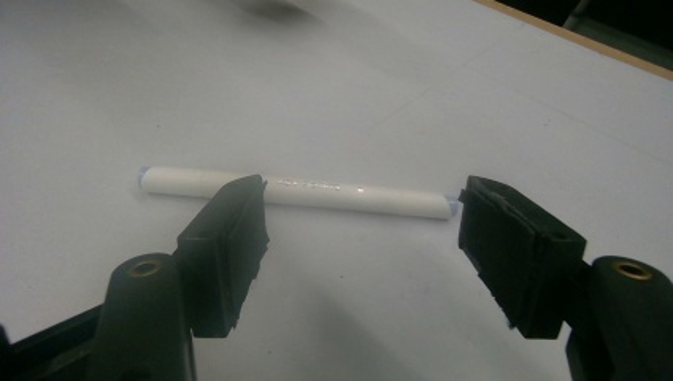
more distant of the point at (589,170) / the white stick at (294,191): point at (589,170)
nearer of the point at (443,108) and the point at (340,335): point at (340,335)
far object the point at (492,27) vs the point at (176,76): point at (492,27)
the point at (107,130) distance from viewpoint (centimetres): 18.1
